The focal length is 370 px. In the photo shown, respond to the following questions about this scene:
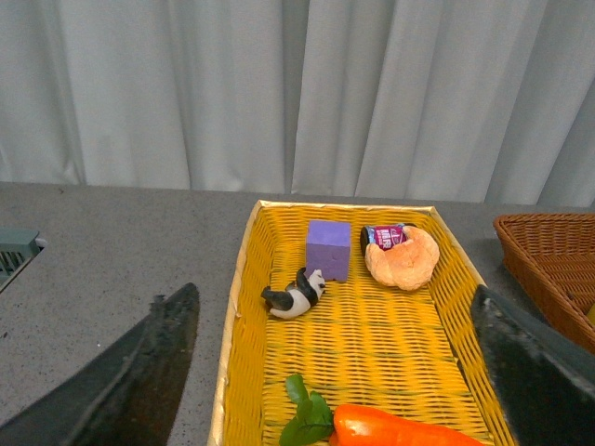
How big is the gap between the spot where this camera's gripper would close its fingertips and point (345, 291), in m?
0.40

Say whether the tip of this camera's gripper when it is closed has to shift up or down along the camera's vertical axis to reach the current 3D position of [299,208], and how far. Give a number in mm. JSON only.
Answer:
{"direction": "up", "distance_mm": 50}

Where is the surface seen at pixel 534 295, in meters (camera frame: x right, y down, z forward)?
(0.310, 0.086, 0.481)

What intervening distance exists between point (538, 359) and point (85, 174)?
31.30 inches

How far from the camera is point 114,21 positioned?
561mm

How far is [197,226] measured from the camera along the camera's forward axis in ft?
2.02

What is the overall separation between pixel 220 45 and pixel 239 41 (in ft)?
0.11

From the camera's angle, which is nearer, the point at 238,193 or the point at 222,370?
the point at 222,370

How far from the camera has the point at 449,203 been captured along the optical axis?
734mm

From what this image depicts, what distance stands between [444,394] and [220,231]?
0.40 m

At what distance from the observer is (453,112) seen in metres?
0.64

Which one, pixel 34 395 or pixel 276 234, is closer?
pixel 34 395

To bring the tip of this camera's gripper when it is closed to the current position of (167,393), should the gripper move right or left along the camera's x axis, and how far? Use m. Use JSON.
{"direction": "left", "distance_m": 0.039}

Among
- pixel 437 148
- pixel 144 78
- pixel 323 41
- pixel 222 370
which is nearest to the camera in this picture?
pixel 222 370

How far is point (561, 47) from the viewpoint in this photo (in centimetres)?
59.9

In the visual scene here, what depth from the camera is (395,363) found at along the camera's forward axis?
1.312 feet

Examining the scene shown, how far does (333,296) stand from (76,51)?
55.3 centimetres

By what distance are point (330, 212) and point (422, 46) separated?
11.51 inches

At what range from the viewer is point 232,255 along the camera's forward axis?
55.6 cm

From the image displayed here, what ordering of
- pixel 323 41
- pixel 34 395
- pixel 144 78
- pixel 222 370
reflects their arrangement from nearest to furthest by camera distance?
pixel 222 370 → pixel 34 395 → pixel 323 41 → pixel 144 78

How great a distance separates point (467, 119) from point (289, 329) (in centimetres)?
48.4

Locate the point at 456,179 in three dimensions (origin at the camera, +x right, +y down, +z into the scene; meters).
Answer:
(0.307, -0.095, 0.714)

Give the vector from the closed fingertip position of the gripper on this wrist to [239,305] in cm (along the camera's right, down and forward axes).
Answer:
(-7.0, 6.0, 28.3)

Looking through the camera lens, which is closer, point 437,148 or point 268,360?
point 268,360

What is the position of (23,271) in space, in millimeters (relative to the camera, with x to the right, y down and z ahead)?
(-374, 58, 503)

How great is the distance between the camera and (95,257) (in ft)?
1.76

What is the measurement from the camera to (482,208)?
72.3 centimetres
